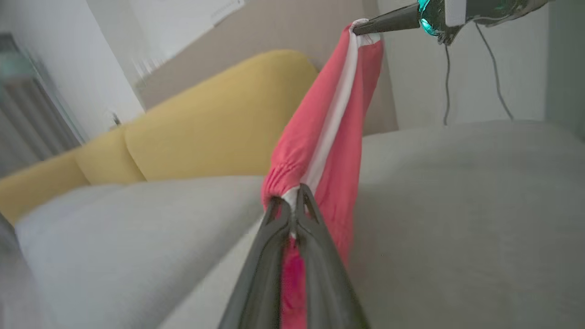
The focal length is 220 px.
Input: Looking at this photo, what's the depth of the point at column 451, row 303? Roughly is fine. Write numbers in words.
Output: Seventeen centimetres.
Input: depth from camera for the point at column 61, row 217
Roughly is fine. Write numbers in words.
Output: One hundred seven centimetres.
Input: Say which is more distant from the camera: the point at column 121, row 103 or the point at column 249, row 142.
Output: The point at column 121, row 103.
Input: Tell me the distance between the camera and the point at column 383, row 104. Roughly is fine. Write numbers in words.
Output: Seventy-six centimetres.
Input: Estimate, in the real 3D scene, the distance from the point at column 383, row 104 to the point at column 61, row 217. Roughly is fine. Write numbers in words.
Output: One hundred fifty-eight centimetres.
